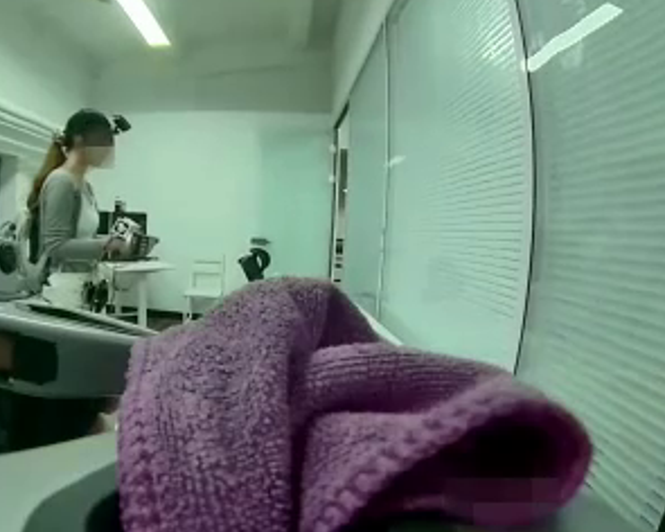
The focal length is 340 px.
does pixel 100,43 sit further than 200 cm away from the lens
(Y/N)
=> Y
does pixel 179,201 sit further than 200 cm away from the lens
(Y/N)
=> Y
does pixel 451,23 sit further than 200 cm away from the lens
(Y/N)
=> N
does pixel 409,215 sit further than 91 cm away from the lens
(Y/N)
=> Y
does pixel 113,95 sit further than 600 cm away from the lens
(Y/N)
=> N
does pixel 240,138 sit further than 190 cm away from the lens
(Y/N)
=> Y
